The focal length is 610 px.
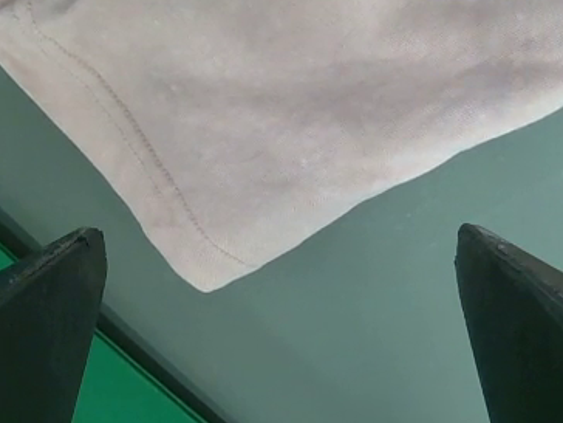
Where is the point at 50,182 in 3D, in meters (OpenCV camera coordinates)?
(-0.100, -0.013, 0.260)

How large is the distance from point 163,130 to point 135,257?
0.080 m

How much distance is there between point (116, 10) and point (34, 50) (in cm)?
3.4

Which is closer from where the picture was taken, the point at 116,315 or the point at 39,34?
the point at 39,34

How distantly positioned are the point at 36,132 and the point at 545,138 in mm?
197

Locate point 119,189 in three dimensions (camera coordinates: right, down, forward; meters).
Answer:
(-0.062, -0.008, 0.229)

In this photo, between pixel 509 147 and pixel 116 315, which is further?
pixel 116 315

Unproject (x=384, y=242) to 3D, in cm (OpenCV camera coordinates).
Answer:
(4.0, 1.2, 24.0)

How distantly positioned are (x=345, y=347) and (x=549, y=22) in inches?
6.39

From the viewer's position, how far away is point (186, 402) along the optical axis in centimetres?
31.5

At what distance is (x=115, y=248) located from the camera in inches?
10.72

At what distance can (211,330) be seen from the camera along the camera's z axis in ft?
0.936

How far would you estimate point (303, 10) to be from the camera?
187 mm

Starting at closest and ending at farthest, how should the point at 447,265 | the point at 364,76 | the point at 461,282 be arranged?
the point at 461,282
the point at 364,76
the point at 447,265

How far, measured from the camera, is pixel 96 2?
0.192 meters

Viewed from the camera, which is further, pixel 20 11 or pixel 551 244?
pixel 551 244

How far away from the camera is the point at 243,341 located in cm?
28.4

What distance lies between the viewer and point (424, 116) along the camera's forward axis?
0.622 feet

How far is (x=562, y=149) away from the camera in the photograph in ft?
0.673

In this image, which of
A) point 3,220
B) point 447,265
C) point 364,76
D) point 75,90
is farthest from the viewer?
point 3,220

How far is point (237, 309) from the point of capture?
275mm

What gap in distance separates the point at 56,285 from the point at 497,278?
0.285 ft
